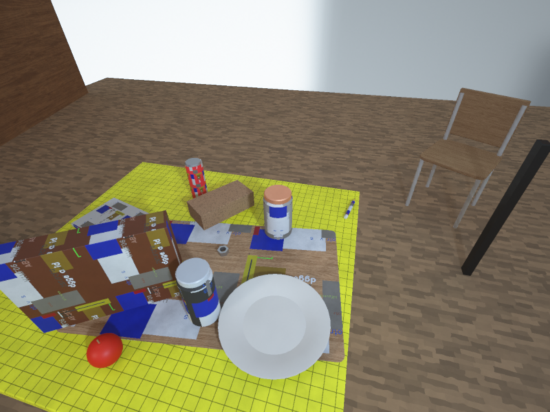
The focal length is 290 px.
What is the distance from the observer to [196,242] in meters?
0.809

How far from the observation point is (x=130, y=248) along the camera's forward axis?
1.806ft

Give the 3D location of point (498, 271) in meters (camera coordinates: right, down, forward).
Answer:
(1.429, 0.419, 1.855)

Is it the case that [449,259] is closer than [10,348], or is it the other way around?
[10,348]

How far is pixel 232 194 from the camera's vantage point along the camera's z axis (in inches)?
34.93

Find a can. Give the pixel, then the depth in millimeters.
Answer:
(196, 176), 900 millimeters

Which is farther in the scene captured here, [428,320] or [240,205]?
[428,320]

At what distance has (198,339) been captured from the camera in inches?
23.27

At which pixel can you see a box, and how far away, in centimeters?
(221,204), 85.1 centimeters

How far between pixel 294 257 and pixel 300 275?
0.059m

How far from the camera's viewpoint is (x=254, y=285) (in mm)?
674

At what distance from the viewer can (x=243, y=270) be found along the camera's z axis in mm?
727

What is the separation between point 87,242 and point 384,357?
1.458 metres

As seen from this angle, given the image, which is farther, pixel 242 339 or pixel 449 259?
pixel 449 259

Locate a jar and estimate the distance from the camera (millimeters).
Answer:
[198,291], 534 millimeters

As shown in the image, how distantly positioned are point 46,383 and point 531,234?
2776 millimetres

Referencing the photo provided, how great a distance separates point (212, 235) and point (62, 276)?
0.363 metres

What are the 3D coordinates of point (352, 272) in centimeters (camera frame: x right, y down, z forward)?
(19.1, 16.4, 71.9)

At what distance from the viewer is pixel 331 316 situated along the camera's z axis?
0.626 metres

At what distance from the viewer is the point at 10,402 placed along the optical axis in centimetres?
132.1
